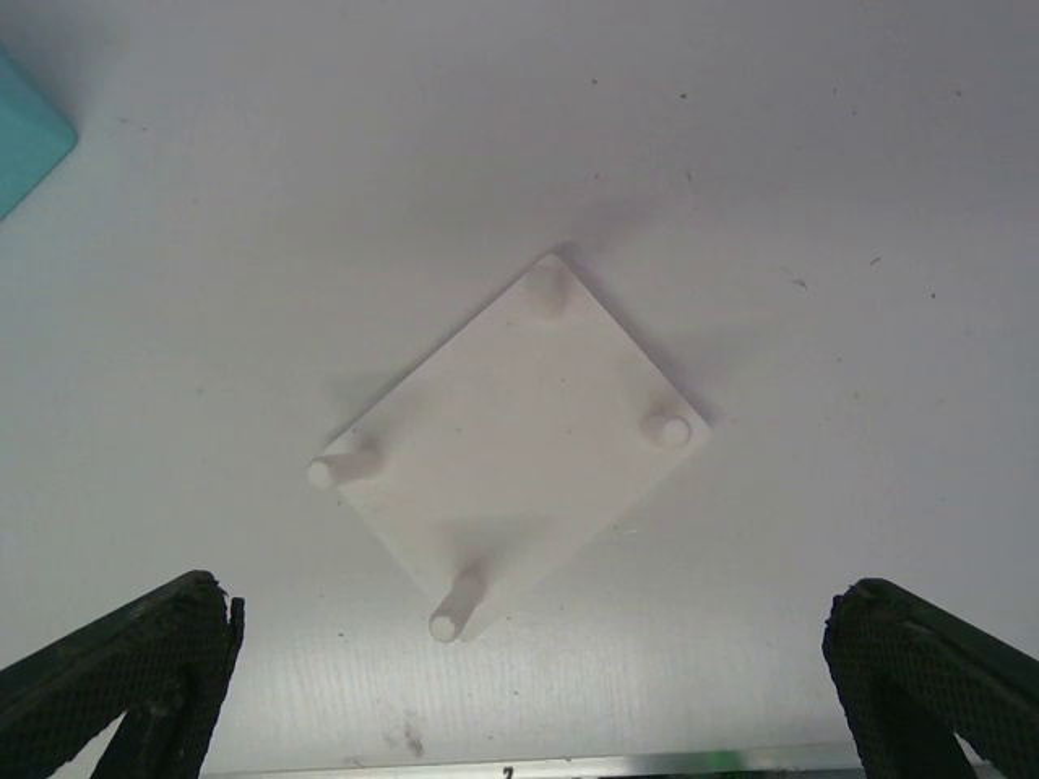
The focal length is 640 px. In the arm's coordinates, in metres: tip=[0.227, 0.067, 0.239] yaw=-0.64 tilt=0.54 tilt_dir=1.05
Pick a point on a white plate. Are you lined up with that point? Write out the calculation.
White plate: pixel (512, 447)
Spot straight below the gripper: (557, 493)
Gap right in the image ≈ -0.022 m
Gap up in the image ≈ 0.022 m
Image right, in the arm's axes = (cos(yaw), sin(yaw)) = (cos(-0.64), sin(-0.64)) = (0.802, -0.597)
Image up, in the arm's axes = (-sin(yaw), cos(yaw)) = (0.597, 0.802)
Move = gap right × image right + gap up × image up = -0.022 × (0.802, -0.597) + 0.022 × (0.597, 0.802) = (-0.005, 0.031) m
New position = tip + move = (0.227, 0.067) + (-0.005, 0.031) = (0.222, 0.098) m
Distance to move = √((-0.005)² + 0.031²) = 0.031 m
Lined up (within 0.02 m)? 0.031 ≥ 0.02, so no
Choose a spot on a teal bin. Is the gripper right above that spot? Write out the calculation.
Teal bin: pixel (25, 138)
Spot straight below the gripper: (557, 493)
Gap right in the image ≈ -0.279 m
Gap up in the image ≈ 0.187 m
Image right, in the arm's axes = (cos(yaw), sin(yaw)) = (cos(-0.64), sin(-0.64)) = (0.802, -0.597)
Image up, in the arm's axes = (-sin(yaw), cos(yaw)) = (0.597, 0.802)
Move = gap right × image right + gap up × image up = -0.279 × (0.802, -0.597) + 0.187 × (0.597, 0.802) = (-0.112, 0.317) m
New position = tip + move = (0.227, 0.067) + (-0.112, 0.317) = (0.115, 0.384) m
Distance to move = √((-0.112)² + 0.317²) = 0.336 m
Lined up (within 0.02 m)? 0.336 ≥ 0.02, so no
